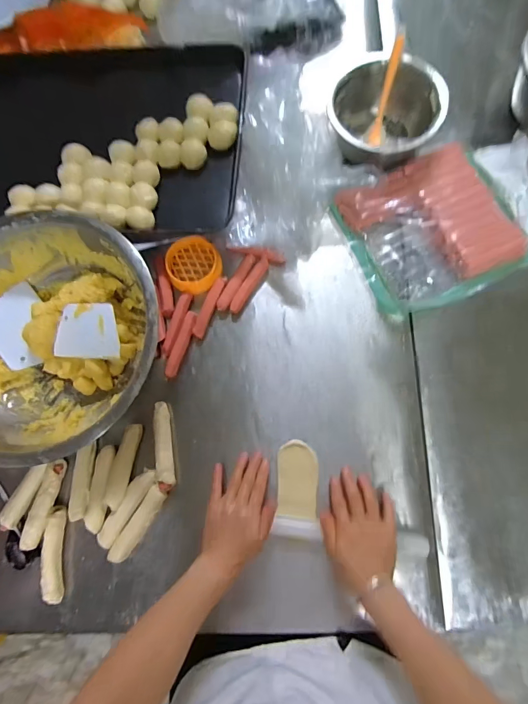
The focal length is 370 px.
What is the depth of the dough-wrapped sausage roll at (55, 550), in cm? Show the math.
Edge pixels: (56, 507), (52, 605)
Actual size ≈ 15.0 cm
Size in pixels = sqrt((56 - 52)^2 + (605 - 507)^2) = 98 px
Depth = focal length * actual size / size in pixels = 370 * 15.0 / 98 = 56.6 cm
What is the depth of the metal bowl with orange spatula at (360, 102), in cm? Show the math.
Edge pixels: (326, 111), (448, 111)
Actual size ≈ 21.7 cm
Size in pixels = 448 - 326 = 122 px
Depth = focal length * actual size / size in pixels = 370 * 21.7 / 122 = 65.8 cm
